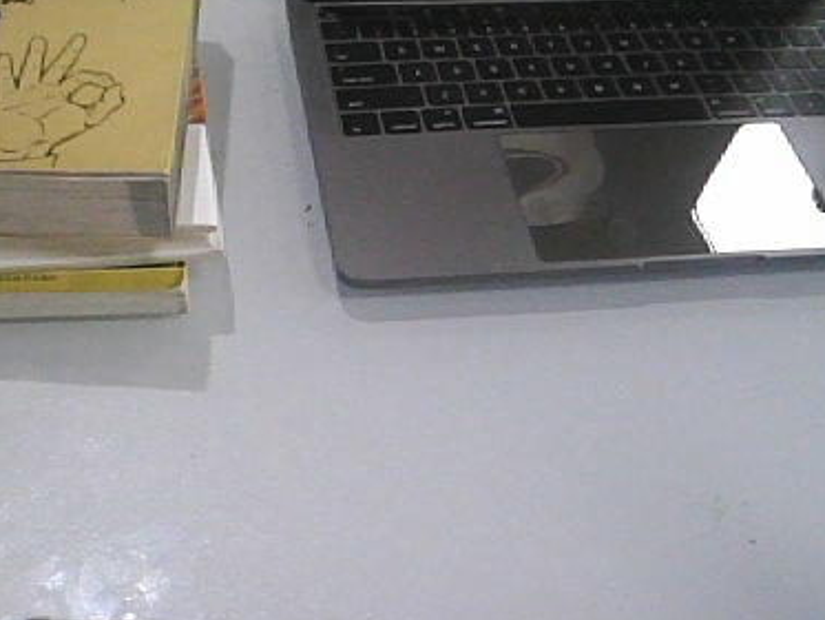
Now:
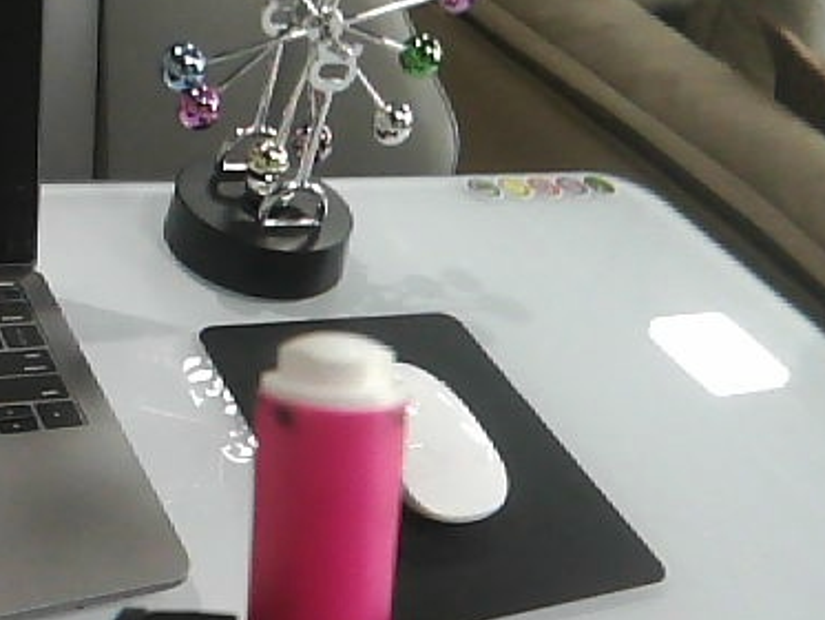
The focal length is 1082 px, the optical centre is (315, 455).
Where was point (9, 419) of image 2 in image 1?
out of view
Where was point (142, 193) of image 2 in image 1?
out of view
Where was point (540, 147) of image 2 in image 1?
out of view
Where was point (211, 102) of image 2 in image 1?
out of view
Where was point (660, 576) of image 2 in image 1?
out of view
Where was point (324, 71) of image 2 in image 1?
out of view
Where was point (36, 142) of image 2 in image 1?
out of view
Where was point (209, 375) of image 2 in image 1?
out of view
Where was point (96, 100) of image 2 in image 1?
out of view
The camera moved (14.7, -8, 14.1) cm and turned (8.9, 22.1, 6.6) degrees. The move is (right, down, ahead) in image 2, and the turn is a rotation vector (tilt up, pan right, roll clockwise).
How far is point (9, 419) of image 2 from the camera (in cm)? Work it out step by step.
In image 1: out of view, so can't triangulate
Depth by eye ≈ 45.8 cm
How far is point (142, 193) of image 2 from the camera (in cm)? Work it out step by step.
In image 1: out of view, so can't triangulate
Depth by eye ≈ 64.5 cm
